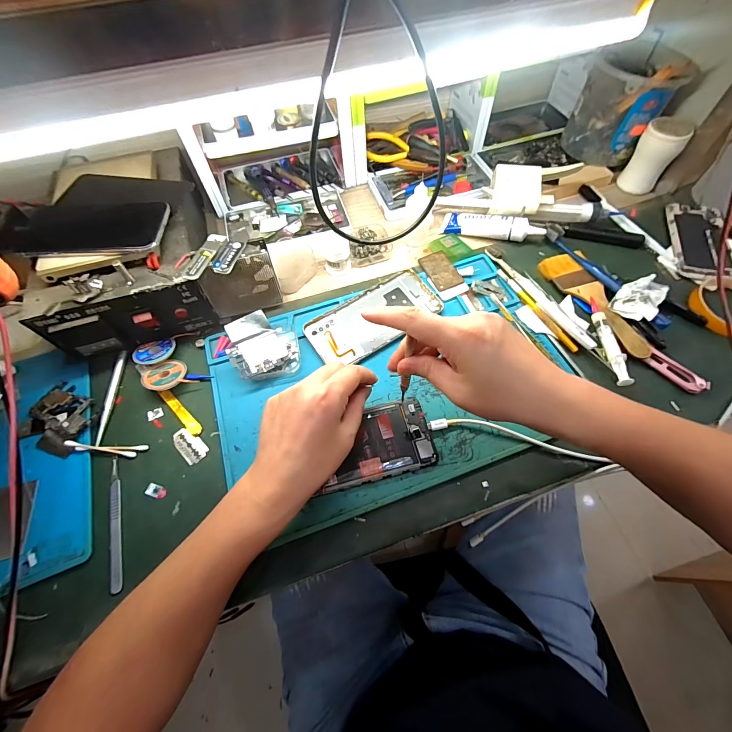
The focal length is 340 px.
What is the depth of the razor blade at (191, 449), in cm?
35.6
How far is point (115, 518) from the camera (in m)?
0.32
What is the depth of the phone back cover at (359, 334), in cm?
41.6
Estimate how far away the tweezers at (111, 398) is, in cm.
37.6
